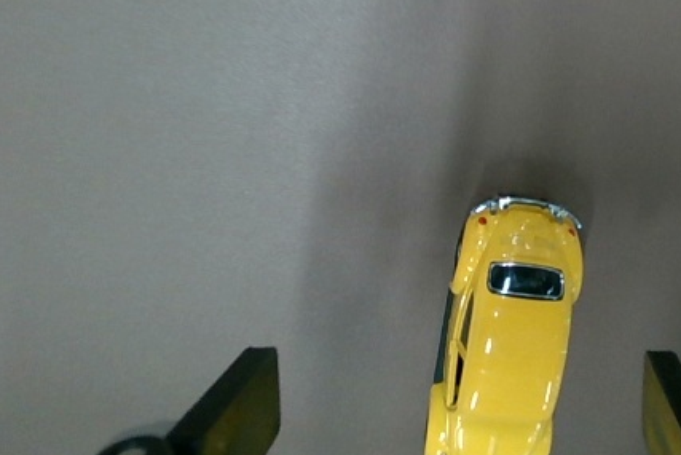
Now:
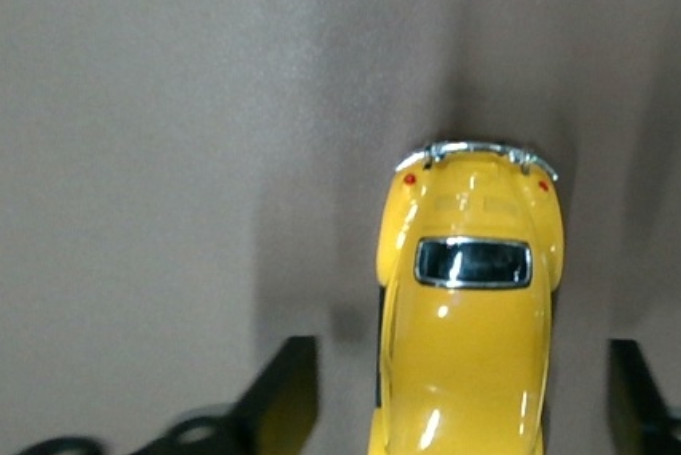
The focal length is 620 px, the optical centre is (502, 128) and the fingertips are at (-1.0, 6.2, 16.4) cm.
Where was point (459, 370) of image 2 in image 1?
[506, 353]
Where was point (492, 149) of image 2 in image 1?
[538, 204]
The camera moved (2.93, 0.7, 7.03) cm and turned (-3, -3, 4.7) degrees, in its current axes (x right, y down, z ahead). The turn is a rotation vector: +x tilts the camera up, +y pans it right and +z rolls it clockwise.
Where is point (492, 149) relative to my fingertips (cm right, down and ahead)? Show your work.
Match in image 1: (538, 204)
Lens distortion: small
Without the rotation = (538, 204) rotated by (3, 3, -4.7) degrees = (575, 167)
Parallax in x = 575 − 492 = 83 px
Pixels from centre = 575 − 502 = 73 px
Depth = (focal length × move right − pixels from centre × move ahead) ÷ parallax = (620 × 2.93 − 73 × 7.03) ÷ 83 = (1816.6 − 513.19) ÷ 83 = 1303.41 ÷ 83 = 15.7 cm
Right of the camera = (x − centre x) × depth ÷ focal length = (492 − 502) × 15.7 ÷ 620 = -0.3 cm
Down from the camera = (y − centre y) × depth ÷ focal length = (149 − 128) × 15.7 ÷ 620 = 0.5 cm
From the fingertips = (right, down, depth) − fingertips = (-0.3, 0.5, 15.7) − (-1.0, 6.2, 16.4) = (0.7, -5.7, -0.7) cm
Would closing now pinch that exact spot? no
